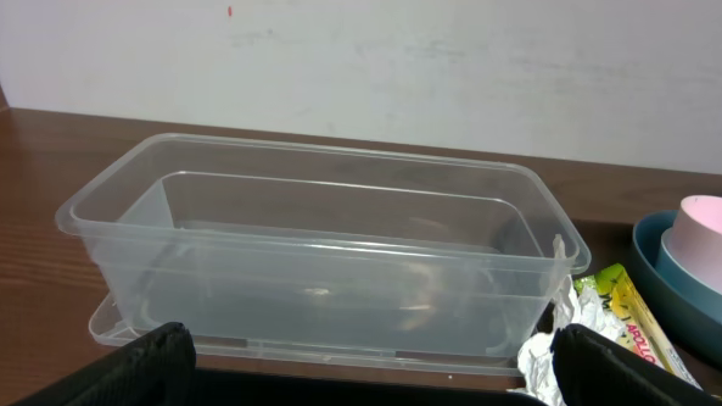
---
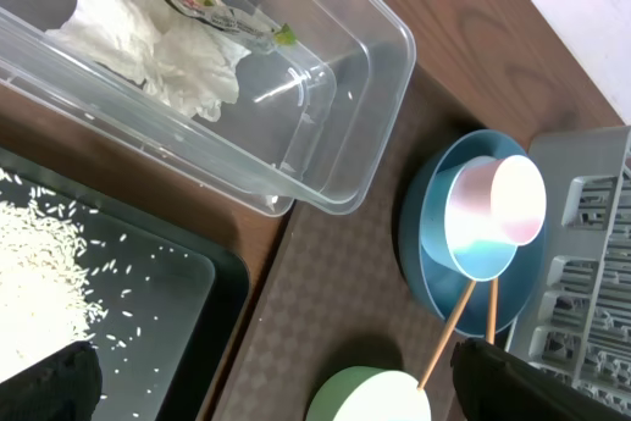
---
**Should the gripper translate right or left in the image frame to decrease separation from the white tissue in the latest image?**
left

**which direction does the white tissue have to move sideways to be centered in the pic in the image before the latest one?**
left

